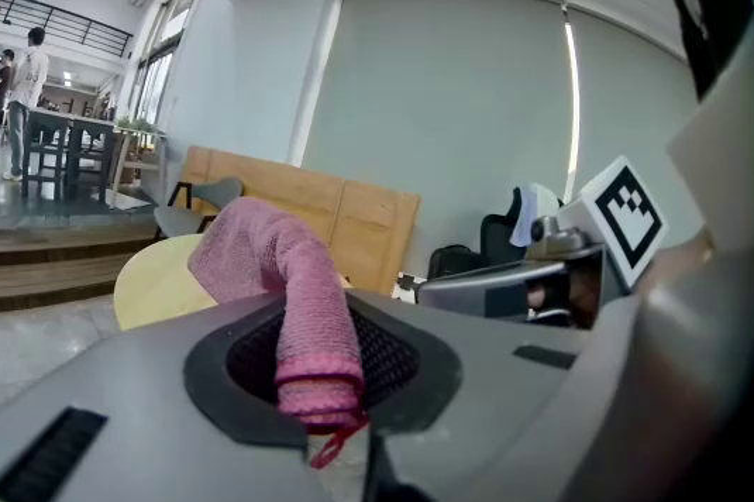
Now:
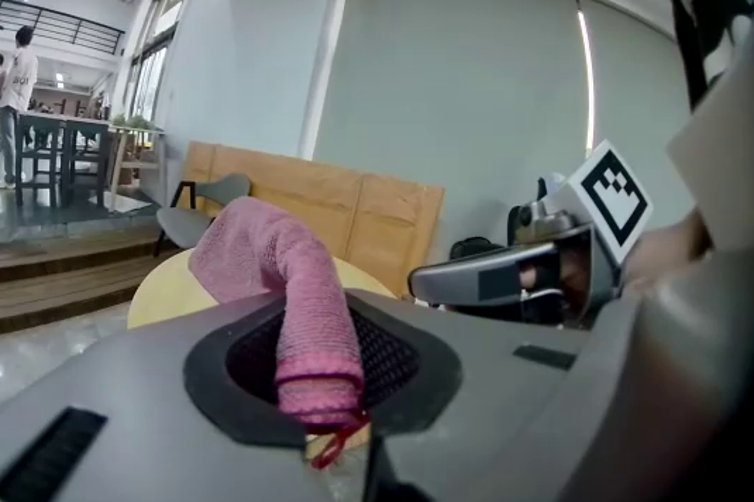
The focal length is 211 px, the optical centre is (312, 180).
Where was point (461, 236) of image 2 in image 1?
[441, 243]
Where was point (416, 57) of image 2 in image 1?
[402, 70]
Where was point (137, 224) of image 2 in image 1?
[135, 221]
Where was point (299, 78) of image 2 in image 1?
[291, 89]
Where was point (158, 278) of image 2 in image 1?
[145, 256]
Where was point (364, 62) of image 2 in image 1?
[353, 75]
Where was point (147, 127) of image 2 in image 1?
[150, 130]
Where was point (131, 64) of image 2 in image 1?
[138, 67]
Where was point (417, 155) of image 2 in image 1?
[400, 164]
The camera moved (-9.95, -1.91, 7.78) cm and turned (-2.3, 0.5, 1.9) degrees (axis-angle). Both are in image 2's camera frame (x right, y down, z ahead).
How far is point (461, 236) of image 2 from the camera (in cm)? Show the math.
In image 1: (441, 243)
Lens distortion: too large to triangulate
Depth by eye ≈ 107.4 cm
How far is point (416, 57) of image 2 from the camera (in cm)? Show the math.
In image 1: (402, 70)
Lens distortion: too large to triangulate
Depth by eye ≈ 117.5 cm
